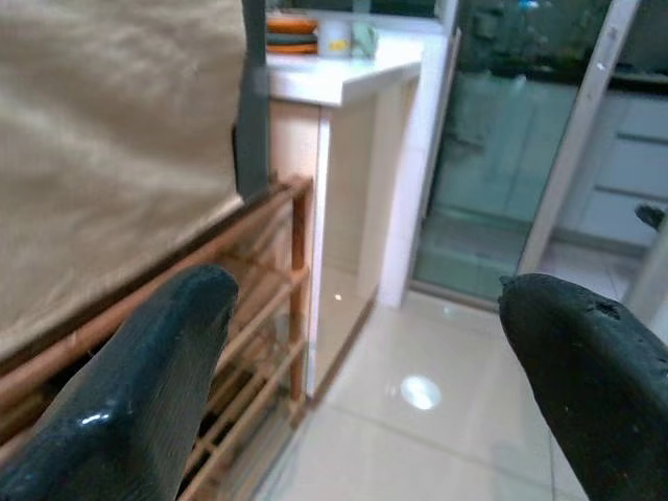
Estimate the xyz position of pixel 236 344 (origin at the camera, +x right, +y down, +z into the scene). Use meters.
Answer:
(-0.152, 0.152, 0.651)

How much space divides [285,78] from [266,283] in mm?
348

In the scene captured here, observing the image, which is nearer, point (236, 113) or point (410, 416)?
point (236, 113)

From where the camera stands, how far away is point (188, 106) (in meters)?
0.390

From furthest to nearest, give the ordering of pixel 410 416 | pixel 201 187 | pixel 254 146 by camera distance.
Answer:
pixel 410 416, pixel 254 146, pixel 201 187

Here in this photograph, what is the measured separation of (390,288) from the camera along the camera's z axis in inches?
53.13

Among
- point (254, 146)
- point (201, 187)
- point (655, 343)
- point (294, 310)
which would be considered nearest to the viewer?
point (655, 343)

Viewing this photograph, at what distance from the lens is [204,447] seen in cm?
65.4

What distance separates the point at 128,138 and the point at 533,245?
3.996 ft

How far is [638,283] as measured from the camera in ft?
3.821

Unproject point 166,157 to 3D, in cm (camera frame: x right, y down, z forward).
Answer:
(-15.3, -8.1, 38.1)

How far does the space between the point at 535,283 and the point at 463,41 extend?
1.289 meters

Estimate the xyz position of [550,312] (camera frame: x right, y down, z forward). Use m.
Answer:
(0.042, 0.013, 0.082)

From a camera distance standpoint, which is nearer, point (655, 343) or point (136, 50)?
point (655, 343)

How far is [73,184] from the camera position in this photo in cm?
30.6

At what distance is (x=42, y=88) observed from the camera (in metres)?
0.271

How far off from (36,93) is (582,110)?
3.994 ft

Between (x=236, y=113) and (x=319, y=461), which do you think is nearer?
(x=236, y=113)

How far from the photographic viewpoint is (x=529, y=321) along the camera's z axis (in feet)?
0.294

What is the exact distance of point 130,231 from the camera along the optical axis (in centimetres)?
36.4

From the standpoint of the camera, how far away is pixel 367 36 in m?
1.003

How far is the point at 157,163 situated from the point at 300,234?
41.6 cm

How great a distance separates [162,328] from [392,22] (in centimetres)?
118.3
